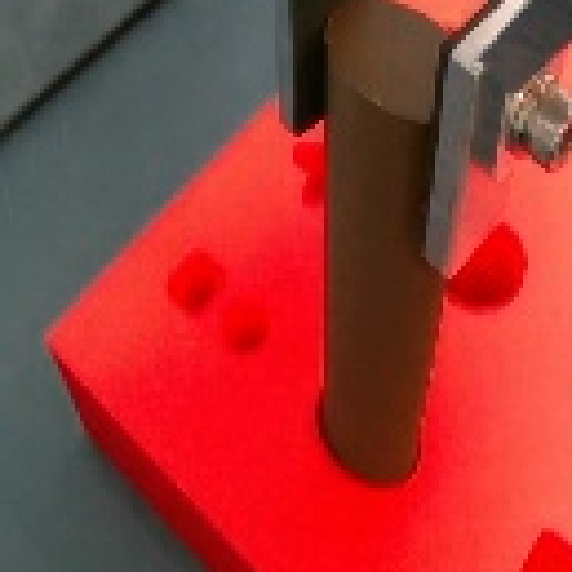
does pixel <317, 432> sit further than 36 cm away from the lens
No

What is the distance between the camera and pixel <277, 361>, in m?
0.241 m

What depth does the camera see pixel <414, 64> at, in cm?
14.6 cm

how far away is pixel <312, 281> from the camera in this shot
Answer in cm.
25.6 cm

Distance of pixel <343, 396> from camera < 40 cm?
Yes

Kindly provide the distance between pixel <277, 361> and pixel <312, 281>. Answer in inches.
1.1 in

